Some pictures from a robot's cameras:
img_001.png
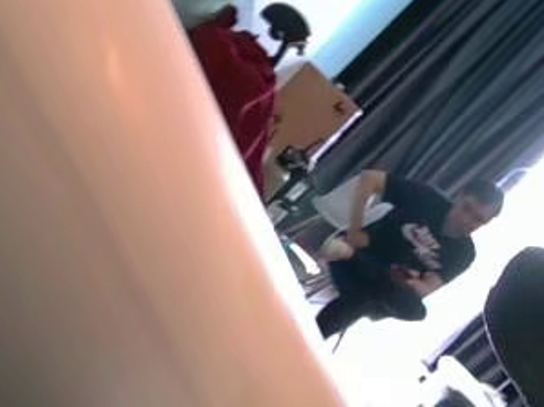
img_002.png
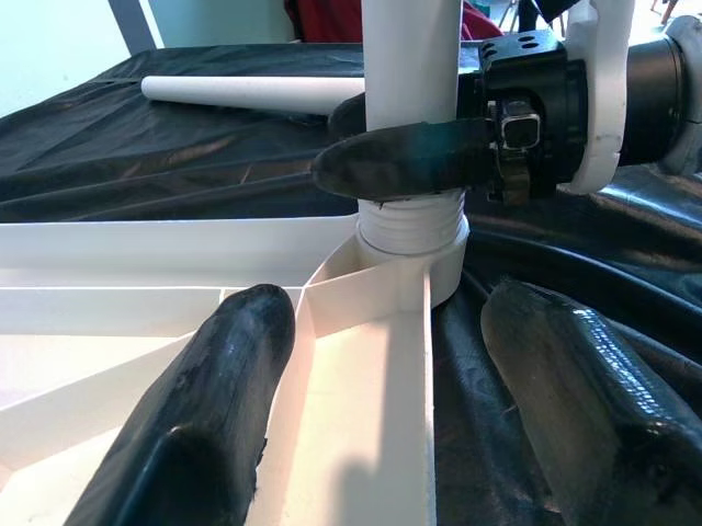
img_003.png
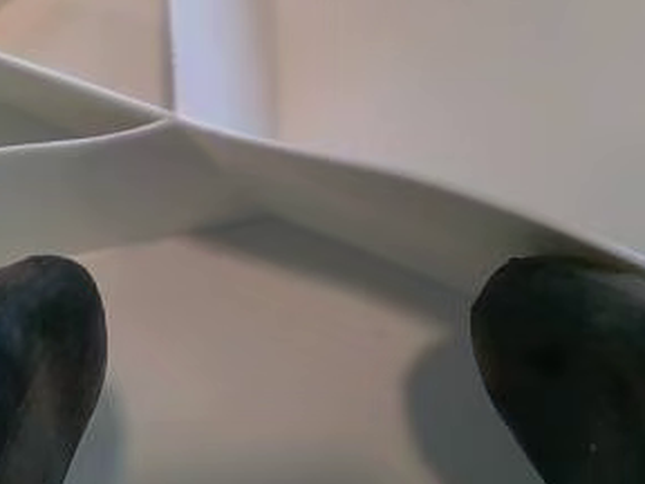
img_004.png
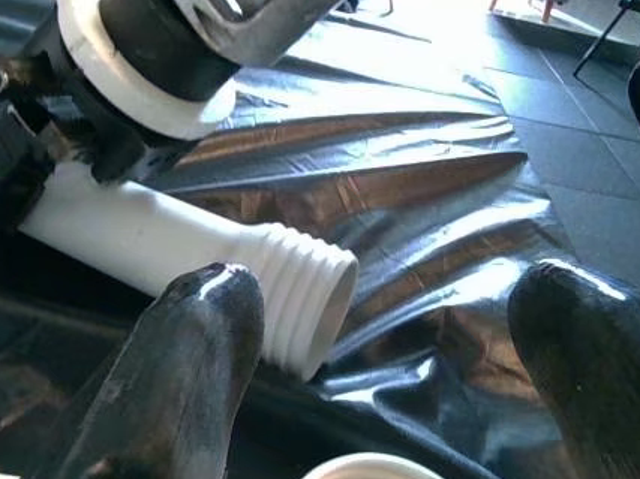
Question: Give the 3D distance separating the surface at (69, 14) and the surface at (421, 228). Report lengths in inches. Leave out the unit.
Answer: 6.8

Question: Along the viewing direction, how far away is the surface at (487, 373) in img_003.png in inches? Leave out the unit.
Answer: 3.8

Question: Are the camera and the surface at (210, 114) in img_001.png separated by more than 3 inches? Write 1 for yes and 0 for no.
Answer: 0

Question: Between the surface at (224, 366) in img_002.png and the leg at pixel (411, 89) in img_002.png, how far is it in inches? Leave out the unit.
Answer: 4.9

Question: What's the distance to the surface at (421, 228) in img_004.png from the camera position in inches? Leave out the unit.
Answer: 11.1

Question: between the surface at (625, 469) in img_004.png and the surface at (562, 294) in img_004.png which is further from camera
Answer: surface at (562, 294) in img_004.png

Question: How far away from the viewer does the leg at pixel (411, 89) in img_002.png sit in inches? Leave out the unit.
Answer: 6.2

